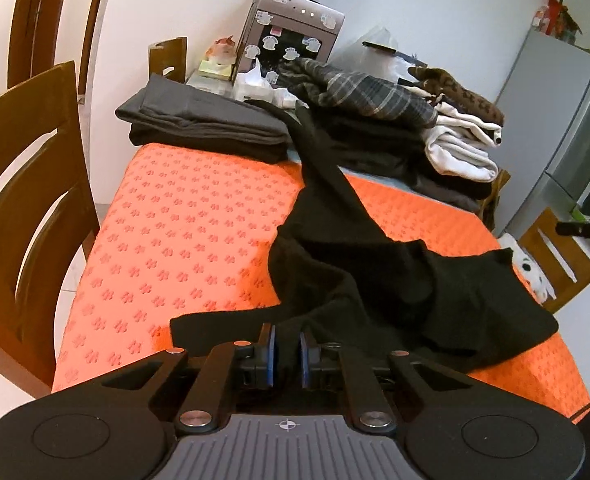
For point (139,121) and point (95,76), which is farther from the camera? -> Point (95,76)
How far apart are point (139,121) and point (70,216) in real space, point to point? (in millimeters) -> 205mm
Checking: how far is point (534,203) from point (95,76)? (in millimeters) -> 1984mm
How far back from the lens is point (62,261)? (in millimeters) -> 396mm
